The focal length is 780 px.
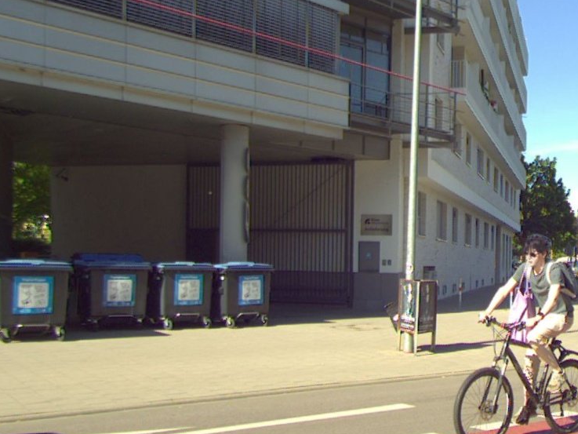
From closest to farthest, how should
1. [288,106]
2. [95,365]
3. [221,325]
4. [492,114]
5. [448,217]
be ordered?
[95,365] < [221,325] < [288,106] < [448,217] < [492,114]

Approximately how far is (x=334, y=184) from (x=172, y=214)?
5.69 m

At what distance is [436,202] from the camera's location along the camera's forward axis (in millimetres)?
27229

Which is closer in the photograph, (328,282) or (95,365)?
(95,365)

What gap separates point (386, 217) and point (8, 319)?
11944 mm

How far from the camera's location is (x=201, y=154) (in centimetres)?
2387

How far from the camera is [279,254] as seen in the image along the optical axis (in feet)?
79.8

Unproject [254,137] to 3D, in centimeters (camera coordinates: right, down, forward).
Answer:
(-79, -191, 2021)

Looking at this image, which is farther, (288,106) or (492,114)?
(492,114)

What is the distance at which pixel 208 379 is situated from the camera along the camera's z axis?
10.5 meters

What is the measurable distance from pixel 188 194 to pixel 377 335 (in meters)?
11.7

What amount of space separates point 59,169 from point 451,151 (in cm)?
1318

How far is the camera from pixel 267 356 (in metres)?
12.5

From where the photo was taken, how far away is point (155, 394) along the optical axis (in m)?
9.46

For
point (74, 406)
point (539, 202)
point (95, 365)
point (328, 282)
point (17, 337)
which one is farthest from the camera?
point (539, 202)

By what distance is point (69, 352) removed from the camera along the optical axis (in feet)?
41.1

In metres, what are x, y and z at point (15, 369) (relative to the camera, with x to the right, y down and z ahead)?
(-3.55, 1.96, 11.02)

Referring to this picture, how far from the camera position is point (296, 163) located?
2425 cm

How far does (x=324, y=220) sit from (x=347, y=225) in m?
0.86

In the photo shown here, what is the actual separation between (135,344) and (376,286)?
10.5 meters

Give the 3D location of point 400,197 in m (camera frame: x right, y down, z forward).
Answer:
(3.29, -0.56, 22.72)

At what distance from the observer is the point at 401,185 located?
22739mm

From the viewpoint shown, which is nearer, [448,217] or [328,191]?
[328,191]
